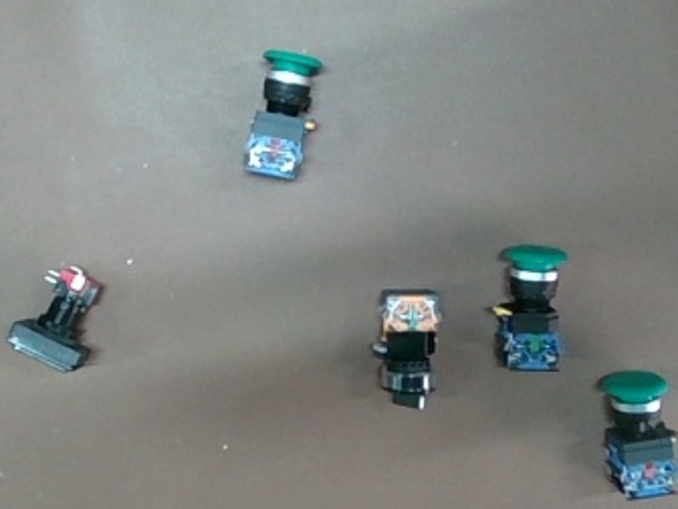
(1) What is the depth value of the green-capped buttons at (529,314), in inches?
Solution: 20.3 in or so.
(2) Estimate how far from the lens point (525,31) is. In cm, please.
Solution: Looks like 52.2 cm.
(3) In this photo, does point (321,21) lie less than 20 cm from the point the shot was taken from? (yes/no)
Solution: no
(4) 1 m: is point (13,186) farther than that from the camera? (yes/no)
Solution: no
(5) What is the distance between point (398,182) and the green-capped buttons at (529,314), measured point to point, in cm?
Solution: I get 11.9 cm.
